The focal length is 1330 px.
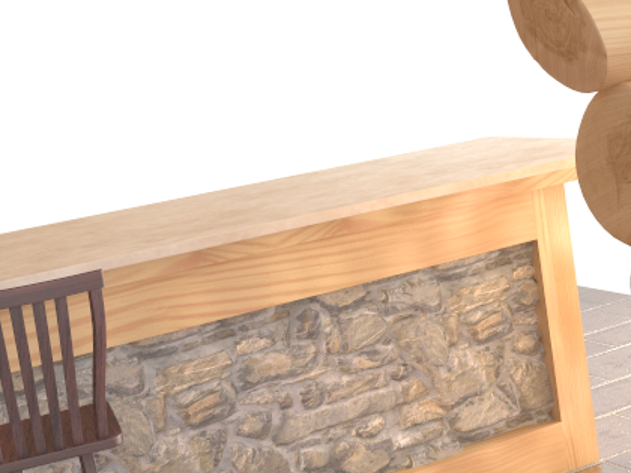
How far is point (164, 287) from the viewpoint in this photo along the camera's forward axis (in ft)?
14.8

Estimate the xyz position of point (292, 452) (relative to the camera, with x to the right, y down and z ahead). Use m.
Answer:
(-0.08, 0.77, 4.87)

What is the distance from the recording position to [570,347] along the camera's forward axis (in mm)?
5252

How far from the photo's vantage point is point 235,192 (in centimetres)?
551

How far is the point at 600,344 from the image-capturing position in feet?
23.1

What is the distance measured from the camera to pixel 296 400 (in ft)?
15.9

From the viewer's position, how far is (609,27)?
3272 mm

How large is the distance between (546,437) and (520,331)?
43cm

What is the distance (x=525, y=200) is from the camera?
511cm

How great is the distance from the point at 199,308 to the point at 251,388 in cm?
37

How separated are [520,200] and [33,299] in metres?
2.16

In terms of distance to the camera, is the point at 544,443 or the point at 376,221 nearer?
the point at 376,221

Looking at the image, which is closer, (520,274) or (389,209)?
(389,209)

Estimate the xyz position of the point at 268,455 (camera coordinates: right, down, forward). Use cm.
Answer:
(-16, 76, 478)

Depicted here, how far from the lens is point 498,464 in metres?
5.15

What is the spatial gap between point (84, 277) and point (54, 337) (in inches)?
31.6

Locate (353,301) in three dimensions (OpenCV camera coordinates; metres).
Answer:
(0.14, 0.23, 4.88)

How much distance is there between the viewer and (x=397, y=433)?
5042mm

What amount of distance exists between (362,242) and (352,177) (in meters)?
0.64

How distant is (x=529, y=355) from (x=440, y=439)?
492mm
